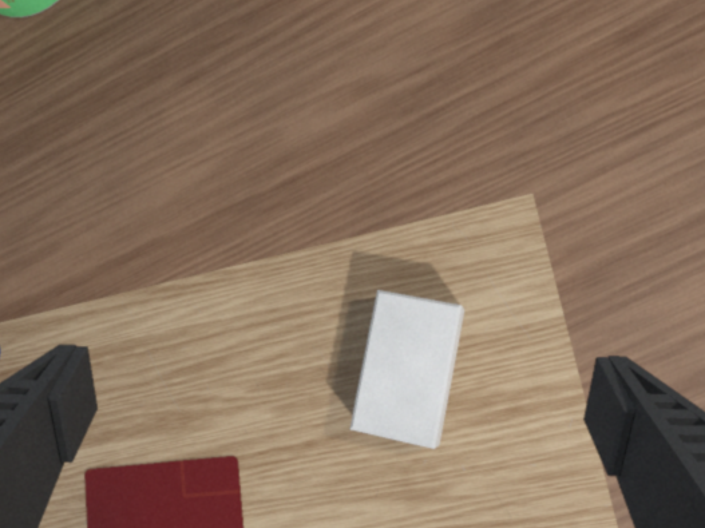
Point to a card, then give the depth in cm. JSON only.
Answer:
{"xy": [161, 512], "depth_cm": 38.8}

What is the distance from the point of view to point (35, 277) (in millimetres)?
424

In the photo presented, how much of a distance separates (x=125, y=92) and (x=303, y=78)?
0.10 m

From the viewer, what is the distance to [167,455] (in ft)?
1.29

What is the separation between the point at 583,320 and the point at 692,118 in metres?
0.11

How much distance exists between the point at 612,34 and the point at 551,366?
0.544 feet

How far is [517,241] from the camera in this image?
375 millimetres

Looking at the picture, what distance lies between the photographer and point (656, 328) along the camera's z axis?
1.173 feet

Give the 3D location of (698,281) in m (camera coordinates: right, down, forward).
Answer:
(0.158, 0.008, 0.357)

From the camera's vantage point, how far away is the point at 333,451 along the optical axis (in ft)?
1.24

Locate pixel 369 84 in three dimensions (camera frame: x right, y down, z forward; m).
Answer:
(0.009, -0.094, 0.403)

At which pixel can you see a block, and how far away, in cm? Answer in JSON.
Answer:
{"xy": [407, 369], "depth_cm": 34.8}

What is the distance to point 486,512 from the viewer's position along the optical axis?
1.177 ft

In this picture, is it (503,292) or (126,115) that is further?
(126,115)

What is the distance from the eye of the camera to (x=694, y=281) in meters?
0.36

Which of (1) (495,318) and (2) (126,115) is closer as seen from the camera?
(1) (495,318)

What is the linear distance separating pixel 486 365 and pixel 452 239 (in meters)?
0.06

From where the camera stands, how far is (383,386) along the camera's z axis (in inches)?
13.73
